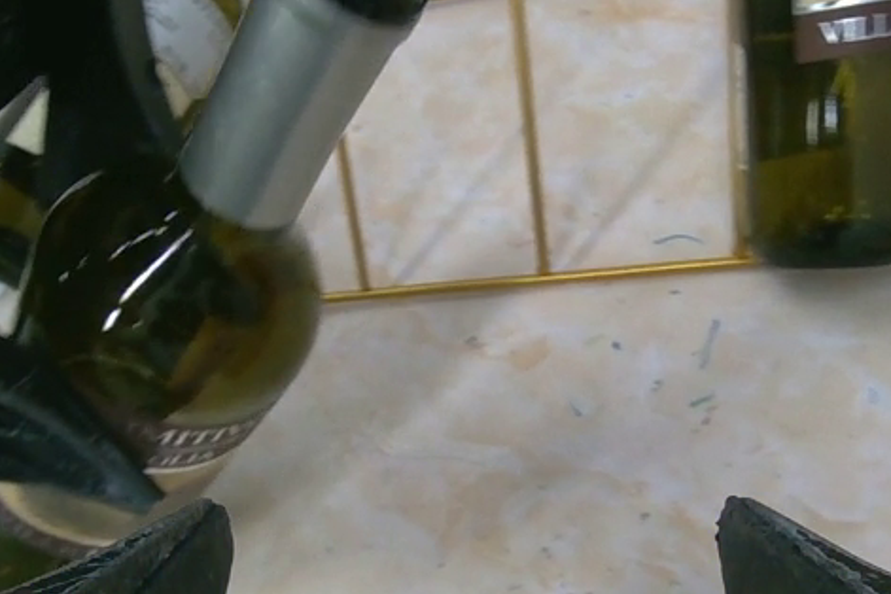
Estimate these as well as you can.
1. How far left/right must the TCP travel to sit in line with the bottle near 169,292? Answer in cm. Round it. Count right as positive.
-7
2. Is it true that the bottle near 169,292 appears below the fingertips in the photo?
no
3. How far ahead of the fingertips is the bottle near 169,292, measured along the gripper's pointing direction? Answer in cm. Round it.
6
